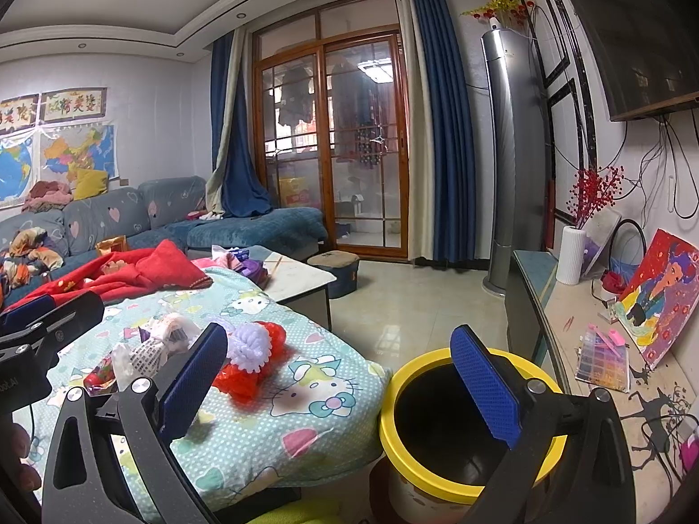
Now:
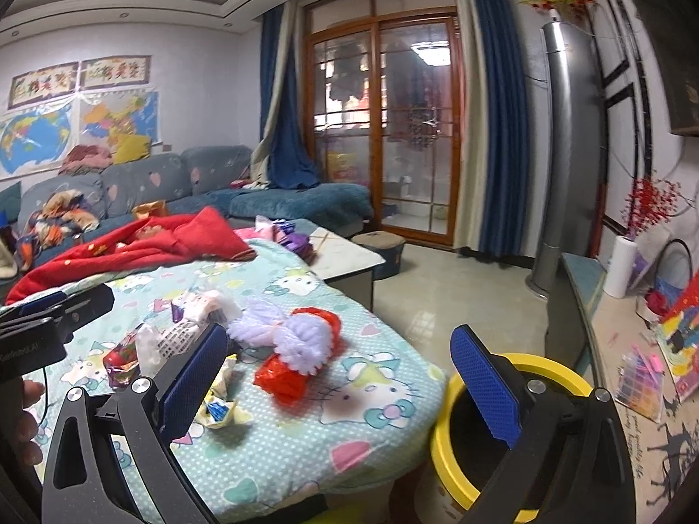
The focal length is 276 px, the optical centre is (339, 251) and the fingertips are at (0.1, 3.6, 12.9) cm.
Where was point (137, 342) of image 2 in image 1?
[112, 360]
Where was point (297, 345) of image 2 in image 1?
[241, 348]
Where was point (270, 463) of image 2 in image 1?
[232, 452]
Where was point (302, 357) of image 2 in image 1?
[247, 357]
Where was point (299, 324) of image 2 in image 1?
[243, 332]
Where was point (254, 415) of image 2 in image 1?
[216, 415]
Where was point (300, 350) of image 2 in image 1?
[244, 351]
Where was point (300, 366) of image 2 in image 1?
[246, 365]
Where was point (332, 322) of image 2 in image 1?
[276, 331]
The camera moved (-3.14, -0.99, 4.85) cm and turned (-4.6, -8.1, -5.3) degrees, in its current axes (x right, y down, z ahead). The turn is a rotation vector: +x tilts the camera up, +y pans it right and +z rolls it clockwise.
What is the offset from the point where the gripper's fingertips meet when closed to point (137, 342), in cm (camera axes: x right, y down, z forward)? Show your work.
Match in image 1: (112, 360)
Lens distortion: too large to triangulate
Depth by eye: about 20.1 cm
Right of the camera: about -19.4 cm
Down from the camera: about 8.8 cm
Offset = (right, down, depth) - fingertips = (-19.4, 8.8, 20.1) - (0.1, 3.6, 12.9) = (-19.5, 5.2, 7.2) cm
Is that point where the fingertips would close? no
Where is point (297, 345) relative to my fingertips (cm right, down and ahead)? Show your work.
Match in image 1: (241, 348)
Lens distortion: too large to triangulate
Depth by eye: about 21.4 cm
Right of the camera: about -3.4 cm
Down from the camera: about 7.7 cm
Offset = (right, down, depth) - fingertips = (-3.4, 7.7, 21.4) - (0.1, 3.6, 12.9) = (-3.5, 4.1, 8.5) cm
Is that point where the fingertips would close? no
